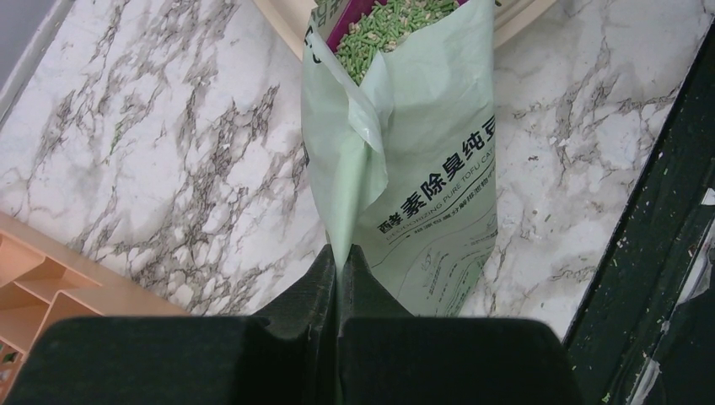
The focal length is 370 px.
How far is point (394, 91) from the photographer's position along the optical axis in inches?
5.87

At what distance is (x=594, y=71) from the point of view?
0.361 m

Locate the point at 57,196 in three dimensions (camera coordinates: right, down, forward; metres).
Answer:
(-0.374, -0.013, 0.446)

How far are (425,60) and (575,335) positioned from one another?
0.307m

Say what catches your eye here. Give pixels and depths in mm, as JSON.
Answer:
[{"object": "litter bag", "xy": [426, 160], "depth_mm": 164}]

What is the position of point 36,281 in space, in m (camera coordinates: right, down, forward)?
(-0.339, 0.078, 0.378)

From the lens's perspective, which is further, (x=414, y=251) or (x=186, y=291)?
(x=186, y=291)

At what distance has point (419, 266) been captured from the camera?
0.715 feet

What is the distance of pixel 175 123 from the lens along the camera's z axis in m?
0.432

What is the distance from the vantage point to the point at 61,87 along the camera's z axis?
46.9cm

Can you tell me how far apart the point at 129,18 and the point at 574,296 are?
608 mm

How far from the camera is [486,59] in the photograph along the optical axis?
0.157 metres

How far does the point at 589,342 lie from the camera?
1.082 feet

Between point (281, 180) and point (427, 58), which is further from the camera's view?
point (281, 180)

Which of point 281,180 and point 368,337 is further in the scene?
point 281,180

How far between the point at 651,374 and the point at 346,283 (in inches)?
14.03

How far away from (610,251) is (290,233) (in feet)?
1.026

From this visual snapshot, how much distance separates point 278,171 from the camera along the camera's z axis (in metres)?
0.401
